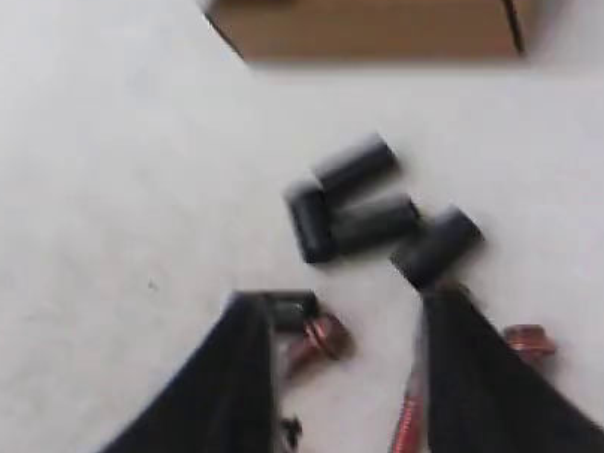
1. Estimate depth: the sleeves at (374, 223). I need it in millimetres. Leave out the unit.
287
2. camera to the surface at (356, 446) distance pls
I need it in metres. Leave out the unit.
0.270
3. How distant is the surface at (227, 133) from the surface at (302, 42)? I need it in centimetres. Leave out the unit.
5.7
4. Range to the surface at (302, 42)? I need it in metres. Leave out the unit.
0.345
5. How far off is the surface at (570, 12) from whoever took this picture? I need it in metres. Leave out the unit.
0.302
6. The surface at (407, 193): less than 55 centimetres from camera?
yes
